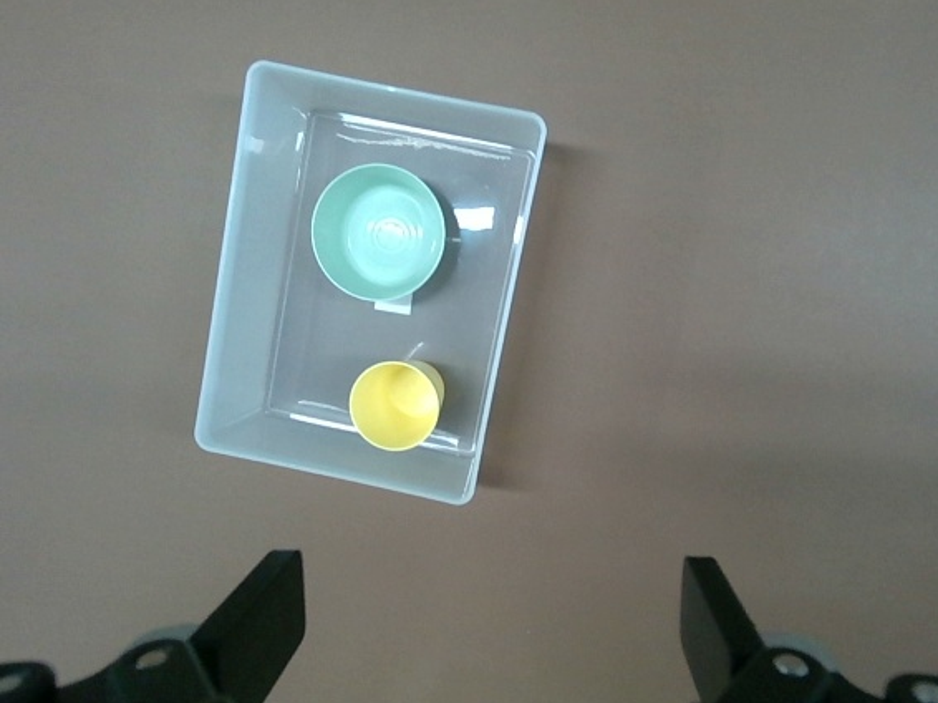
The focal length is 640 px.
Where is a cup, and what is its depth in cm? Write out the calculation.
Pixel: (395, 398)
Edges: (350, 406), (439, 406)
Size in pixels = 439 - 350 = 89 px
Real size ~ 7.9 cm
Depth = focal length * real size / size in pixels = 640 * 7.9 / 89 = 56.8 cm
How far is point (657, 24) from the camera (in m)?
0.58
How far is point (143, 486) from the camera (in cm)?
65.0
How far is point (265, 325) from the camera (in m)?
0.61
